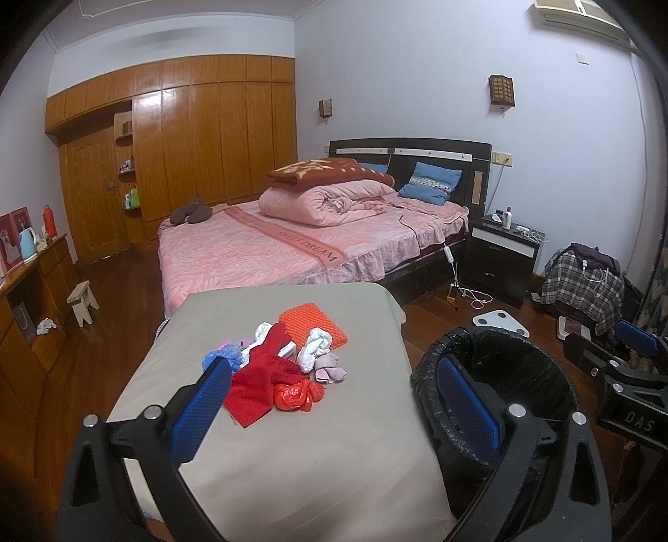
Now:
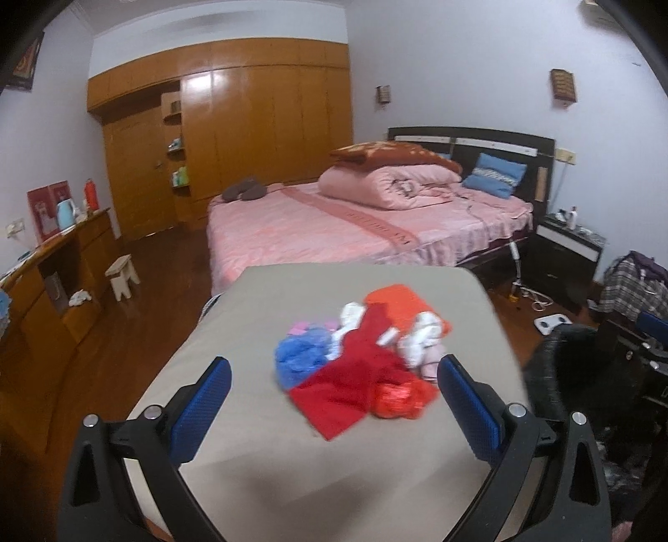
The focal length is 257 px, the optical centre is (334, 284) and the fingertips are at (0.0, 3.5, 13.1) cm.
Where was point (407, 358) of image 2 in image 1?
[301, 365]
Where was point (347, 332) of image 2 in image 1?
[254, 346]
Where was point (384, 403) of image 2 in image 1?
[281, 399]
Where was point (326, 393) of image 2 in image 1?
[239, 392]
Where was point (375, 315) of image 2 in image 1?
[275, 333]
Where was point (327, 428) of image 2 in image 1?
[243, 418]
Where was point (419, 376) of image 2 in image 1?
[313, 378]
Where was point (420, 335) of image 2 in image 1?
[311, 346]
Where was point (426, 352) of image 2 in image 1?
[317, 360]
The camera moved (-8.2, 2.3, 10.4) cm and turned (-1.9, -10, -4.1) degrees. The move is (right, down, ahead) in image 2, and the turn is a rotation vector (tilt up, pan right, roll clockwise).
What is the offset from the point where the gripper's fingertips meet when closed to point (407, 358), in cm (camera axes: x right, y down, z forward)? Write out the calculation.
Match in image 1: (301, 365)
Lens distortion: too large to triangulate
Depth by eye: about 29.8 cm
Right of the camera: about 9.0 cm
Down from the camera: about 9.2 cm
From the fingertips = (right, down, depth) - fingertips = (9.0, 9.2, 29.8) - (0.0, 3.5, 13.1) = (9.0, 5.7, 16.7) cm
Is that point where the fingertips would close? no
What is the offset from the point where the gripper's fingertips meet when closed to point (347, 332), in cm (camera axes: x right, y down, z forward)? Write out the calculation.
Match in image 1: (254, 346)
Lens distortion: too large to triangulate
Depth by eye: about 30.5 cm
Right of the camera = (x - centre x) * depth / focal length = (347 - 334) * 30.5 / 257 = 1.5 cm
Down from the camera = (y - centre y) * depth / focal length = (332 - 284) * 30.5 / 257 = 5.7 cm
From the fingertips = (right, down, depth) - fingertips = (1.5, 5.7, 30.5) - (0.0, 3.5, 13.1) = (1.5, 2.2, 17.4) cm
Is that point where the fingertips would close? no
